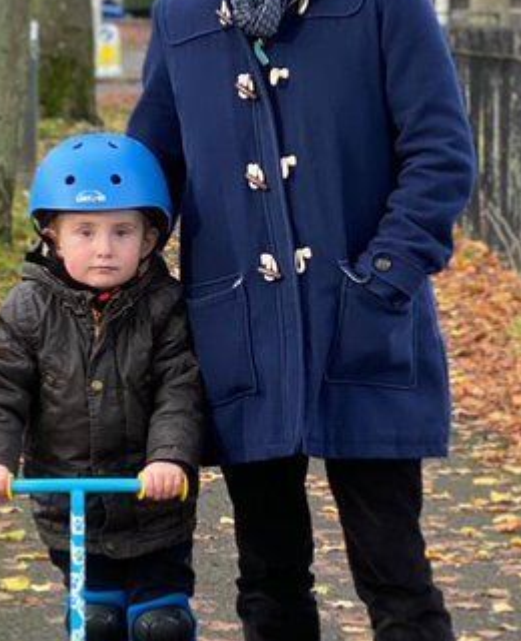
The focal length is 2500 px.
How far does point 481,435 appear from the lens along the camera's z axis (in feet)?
36.4

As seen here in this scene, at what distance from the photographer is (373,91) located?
491 centimetres

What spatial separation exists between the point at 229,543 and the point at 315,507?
799 millimetres

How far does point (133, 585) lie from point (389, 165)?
1.08m

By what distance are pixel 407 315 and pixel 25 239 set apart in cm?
1254

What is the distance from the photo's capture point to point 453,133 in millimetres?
4851

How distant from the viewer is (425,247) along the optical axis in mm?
4808

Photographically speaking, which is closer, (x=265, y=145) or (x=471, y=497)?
(x=265, y=145)

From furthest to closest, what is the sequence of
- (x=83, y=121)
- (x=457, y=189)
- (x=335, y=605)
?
(x=83, y=121)
(x=335, y=605)
(x=457, y=189)

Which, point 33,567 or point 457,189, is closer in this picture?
point 457,189

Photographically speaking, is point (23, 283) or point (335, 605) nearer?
point (23, 283)

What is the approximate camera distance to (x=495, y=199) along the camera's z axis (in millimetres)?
17721

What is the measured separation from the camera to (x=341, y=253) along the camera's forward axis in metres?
4.91

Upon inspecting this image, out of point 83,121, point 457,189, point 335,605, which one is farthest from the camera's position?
point 83,121

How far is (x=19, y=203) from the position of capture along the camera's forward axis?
19.4 meters

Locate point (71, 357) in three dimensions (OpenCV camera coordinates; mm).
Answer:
(-391, 77, 5155)

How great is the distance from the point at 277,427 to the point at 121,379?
0.39 meters

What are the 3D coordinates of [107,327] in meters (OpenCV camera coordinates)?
(-0.32, 0.01, 5.13)

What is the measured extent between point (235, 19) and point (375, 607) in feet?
4.01

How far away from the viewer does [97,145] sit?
5104 mm

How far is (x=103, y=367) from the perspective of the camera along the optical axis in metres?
5.12

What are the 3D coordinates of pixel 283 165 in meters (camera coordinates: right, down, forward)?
(0.05, -0.31, 4.93)

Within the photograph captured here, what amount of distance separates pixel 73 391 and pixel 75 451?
126 mm
